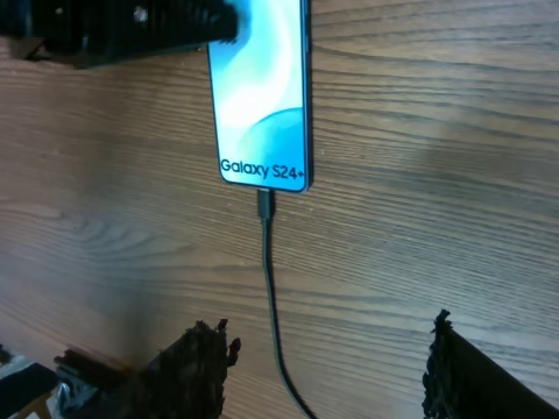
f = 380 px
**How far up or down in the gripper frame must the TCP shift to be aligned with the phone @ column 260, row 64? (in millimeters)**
Up: 55 mm

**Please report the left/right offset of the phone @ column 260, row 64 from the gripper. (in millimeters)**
Left: 46 mm

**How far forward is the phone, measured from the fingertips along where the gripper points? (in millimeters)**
186 mm

